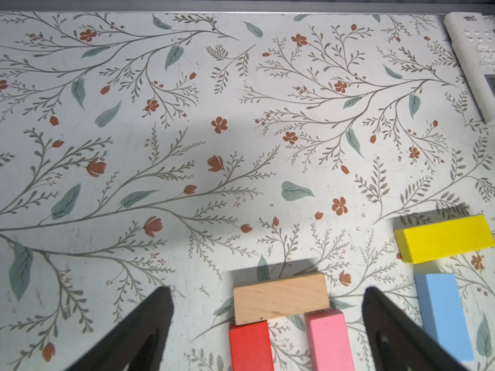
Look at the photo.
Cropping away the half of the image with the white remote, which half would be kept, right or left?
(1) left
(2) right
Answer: (1) left
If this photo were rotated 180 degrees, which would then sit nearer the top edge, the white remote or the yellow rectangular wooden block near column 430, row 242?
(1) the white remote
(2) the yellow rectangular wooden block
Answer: (2) the yellow rectangular wooden block
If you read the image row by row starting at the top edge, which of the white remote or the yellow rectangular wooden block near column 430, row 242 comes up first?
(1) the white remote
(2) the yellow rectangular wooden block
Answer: (1) the white remote
